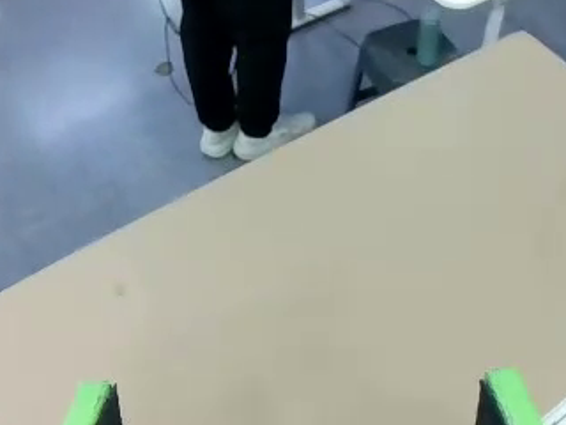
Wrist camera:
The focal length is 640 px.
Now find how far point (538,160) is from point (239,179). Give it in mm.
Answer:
About 509 millimeters.
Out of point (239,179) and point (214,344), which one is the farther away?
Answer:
Point (239,179).
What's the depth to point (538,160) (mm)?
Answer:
About 1038 millimeters.
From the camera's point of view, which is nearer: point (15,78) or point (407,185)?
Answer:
Point (407,185).
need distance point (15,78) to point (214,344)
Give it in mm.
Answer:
About 2154 millimeters.
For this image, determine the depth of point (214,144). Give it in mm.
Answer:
About 2188 millimeters.
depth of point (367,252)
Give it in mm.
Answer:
About 955 millimeters.
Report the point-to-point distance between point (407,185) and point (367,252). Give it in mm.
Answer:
About 144 millimeters.
